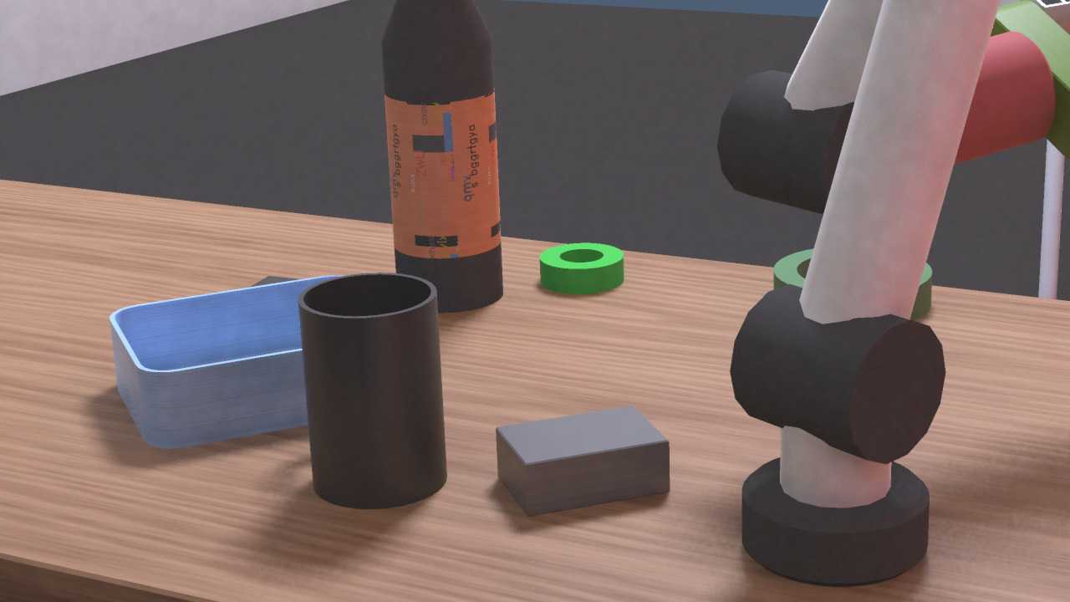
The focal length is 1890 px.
Q1. Determine the additional camera distance of the tray @ (219, 386) over pixel (885, 414). Give it in cm.
A1. Just about 21.0 cm.

Q2. Determine the additional camera distance of pixel (715, 153) over the mug @ (374, 390). Give it in cm.
A2. Just about 335.1 cm.

Q3. Determine the additional camera distance of pixel (63, 194) over the box @ (582, 460). Give it in cm.
A3. Just about 64.3 cm.

Q4. Determine the additional camera distance of pixel (464, 307) over pixel (521, 600). Give it in cm.
A4. Just about 40.1 cm.

Q5. Estimate how far from the lens pixel (415, 420) is. Give it in cm.
A5. Depth: 101.7 cm.

Q6. distance camera pixel (316, 355)
Give it in cm.
A6. Pixel (316, 355) sits about 100.7 cm away.

